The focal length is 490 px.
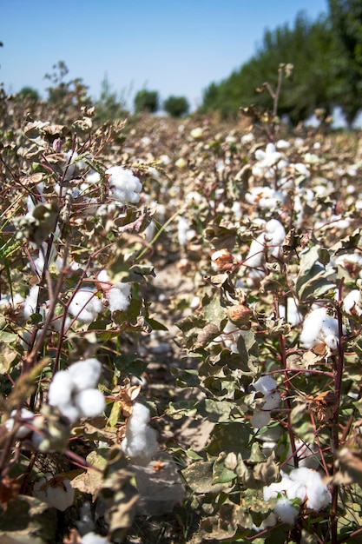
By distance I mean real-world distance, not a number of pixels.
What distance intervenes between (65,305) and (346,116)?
24.2 meters

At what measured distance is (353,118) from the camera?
74.4 ft

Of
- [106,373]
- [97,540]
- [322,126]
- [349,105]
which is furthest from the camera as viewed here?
[349,105]

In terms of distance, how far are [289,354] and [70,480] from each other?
58cm

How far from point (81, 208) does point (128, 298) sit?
0.25 m

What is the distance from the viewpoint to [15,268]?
4.83 ft

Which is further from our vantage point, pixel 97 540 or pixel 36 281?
pixel 36 281

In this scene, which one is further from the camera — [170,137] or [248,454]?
[170,137]

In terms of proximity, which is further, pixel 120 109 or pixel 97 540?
pixel 120 109

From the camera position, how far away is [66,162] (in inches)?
46.5

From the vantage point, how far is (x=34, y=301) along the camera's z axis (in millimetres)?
1105

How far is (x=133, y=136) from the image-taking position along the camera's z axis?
14.0 feet

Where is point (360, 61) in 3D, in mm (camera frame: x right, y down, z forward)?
(5813, -6810, 15906)

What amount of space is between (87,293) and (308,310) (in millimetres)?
547

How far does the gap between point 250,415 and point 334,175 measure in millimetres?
2541

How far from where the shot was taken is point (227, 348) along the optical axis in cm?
112

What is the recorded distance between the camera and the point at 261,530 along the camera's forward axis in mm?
1021

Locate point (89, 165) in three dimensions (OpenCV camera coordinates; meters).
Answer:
(-0.20, -0.23, 1.05)

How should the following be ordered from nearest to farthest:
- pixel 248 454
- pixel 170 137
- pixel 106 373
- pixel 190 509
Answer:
pixel 248 454 → pixel 190 509 → pixel 106 373 → pixel 170 137

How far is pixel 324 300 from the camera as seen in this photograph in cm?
108

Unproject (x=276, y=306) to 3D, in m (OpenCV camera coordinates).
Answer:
(0.22, 0.08, 1.15)

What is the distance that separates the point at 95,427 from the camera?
2.90 ft

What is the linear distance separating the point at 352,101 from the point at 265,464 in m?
21.8
